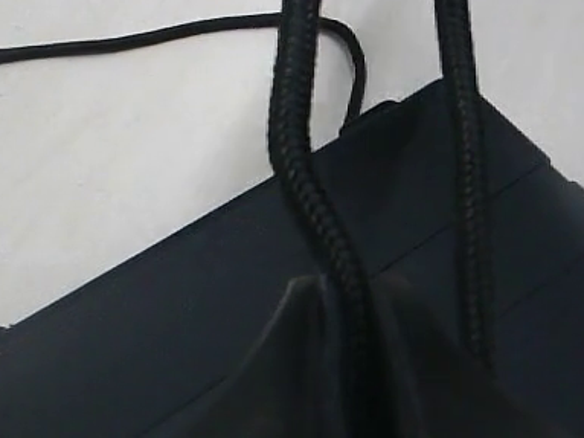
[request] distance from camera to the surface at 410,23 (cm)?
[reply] 44 cm.
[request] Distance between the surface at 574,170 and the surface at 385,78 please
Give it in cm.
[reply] About 11 cm apart.
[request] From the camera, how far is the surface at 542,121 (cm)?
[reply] I'd estimate 40 cm.
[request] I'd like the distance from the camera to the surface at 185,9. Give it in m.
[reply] 0.45 m, roughly.
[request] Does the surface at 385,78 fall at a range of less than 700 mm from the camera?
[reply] Yes.
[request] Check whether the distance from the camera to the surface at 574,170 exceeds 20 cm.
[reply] Yes.
